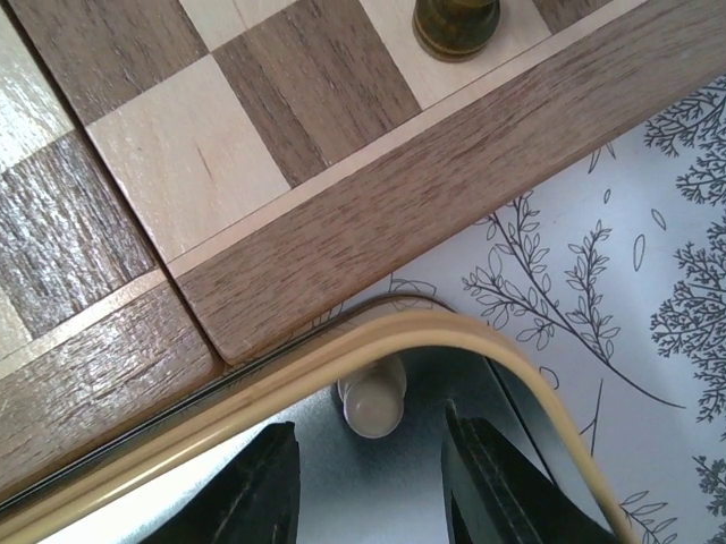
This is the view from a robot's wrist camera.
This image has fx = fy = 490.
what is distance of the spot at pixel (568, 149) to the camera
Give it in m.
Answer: 0.095m
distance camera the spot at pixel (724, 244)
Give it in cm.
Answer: 12.0cm
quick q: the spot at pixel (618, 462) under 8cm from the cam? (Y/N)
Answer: N
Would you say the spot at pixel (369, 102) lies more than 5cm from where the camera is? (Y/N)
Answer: Y
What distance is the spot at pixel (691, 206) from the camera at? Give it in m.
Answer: 0.120m
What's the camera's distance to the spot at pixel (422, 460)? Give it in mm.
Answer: 119mm
